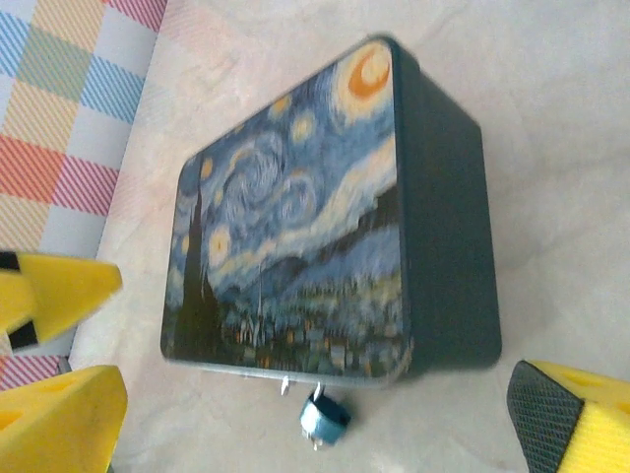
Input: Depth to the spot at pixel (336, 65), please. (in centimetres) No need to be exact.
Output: The depth is 16 cm.
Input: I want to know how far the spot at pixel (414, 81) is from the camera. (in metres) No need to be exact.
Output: That's 0.14 m.
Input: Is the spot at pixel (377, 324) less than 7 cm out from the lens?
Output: no
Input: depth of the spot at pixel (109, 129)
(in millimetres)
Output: Roughly 680 mm.
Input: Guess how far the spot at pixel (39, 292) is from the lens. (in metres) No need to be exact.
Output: Maybe 0.23 m.
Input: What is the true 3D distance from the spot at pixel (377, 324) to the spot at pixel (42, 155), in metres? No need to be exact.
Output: Straight line: 0.70 m.
